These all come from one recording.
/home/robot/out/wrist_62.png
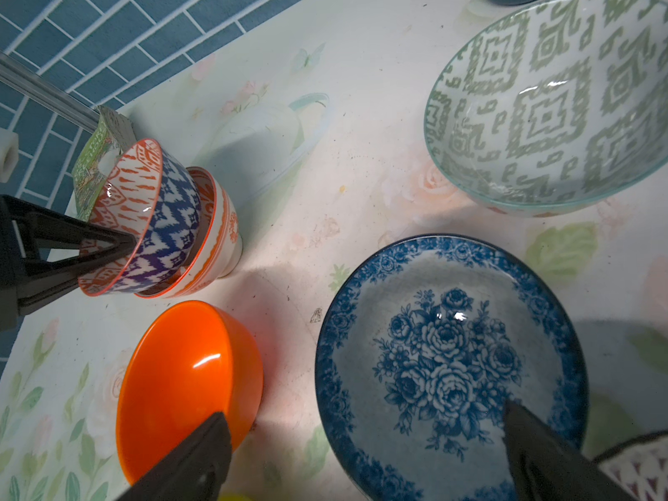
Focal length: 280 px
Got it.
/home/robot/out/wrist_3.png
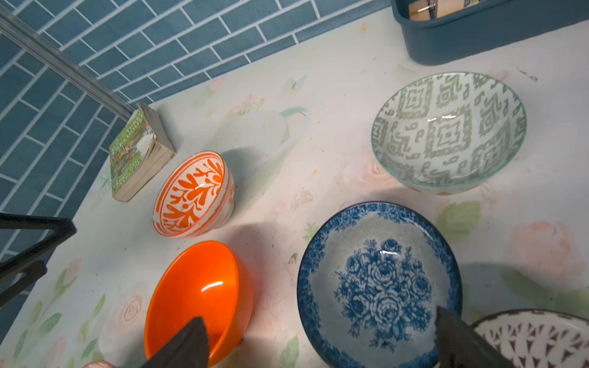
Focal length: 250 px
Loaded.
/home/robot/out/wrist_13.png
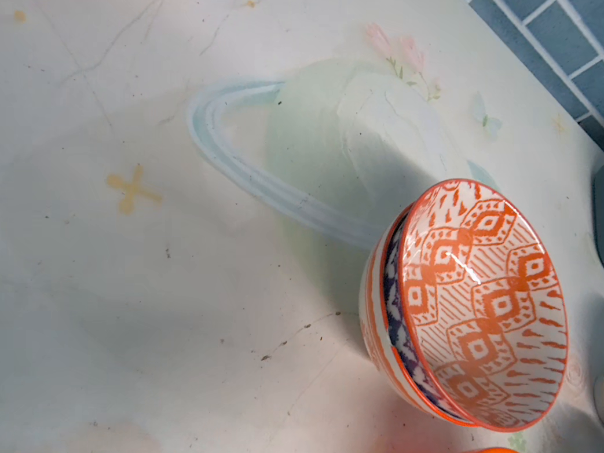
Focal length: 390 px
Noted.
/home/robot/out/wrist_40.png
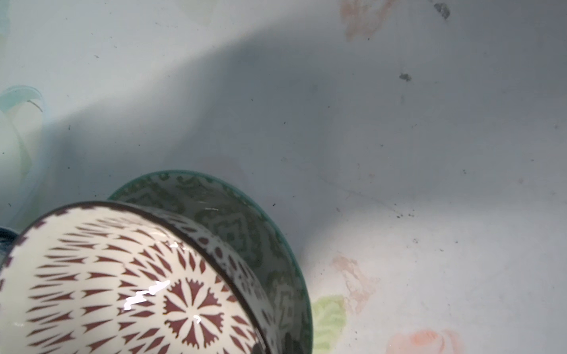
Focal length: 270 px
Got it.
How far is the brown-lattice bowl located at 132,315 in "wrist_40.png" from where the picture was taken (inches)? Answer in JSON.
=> {"value_in": 4.8}
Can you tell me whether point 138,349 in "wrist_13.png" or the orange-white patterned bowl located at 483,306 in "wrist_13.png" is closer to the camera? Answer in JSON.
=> {"value": "point 138,349 in \"wrist_13.png\""}
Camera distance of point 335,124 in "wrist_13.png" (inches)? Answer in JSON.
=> {"value_in": 10.9}
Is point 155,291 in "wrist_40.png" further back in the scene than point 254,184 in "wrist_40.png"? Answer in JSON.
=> {"value": false}
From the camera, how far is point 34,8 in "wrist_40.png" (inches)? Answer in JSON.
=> {"value_in": 8.3}
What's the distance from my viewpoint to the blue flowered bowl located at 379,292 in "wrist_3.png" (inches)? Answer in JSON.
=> {"value_in": 8.4}
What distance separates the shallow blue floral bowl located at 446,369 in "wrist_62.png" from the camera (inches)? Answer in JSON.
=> {"value_in": 6.3}
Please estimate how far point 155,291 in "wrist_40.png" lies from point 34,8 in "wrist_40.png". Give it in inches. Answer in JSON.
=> {"value_in": 9.3}
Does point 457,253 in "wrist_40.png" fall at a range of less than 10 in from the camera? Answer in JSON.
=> {"value": true}
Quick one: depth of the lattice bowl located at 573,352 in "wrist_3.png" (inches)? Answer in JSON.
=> {"value_in": 5.0}
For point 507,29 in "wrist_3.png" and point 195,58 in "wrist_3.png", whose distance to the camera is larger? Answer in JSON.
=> {"value": "point 195,58 in \"wrist_3.png\""}
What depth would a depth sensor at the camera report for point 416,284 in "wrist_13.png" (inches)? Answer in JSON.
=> {"value_in": 8.8}
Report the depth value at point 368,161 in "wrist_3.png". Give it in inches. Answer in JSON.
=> {"value_in": 11.5}
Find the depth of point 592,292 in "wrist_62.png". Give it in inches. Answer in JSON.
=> {"value_in": 5.6}
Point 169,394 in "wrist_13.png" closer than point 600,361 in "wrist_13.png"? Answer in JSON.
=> {"value": true}
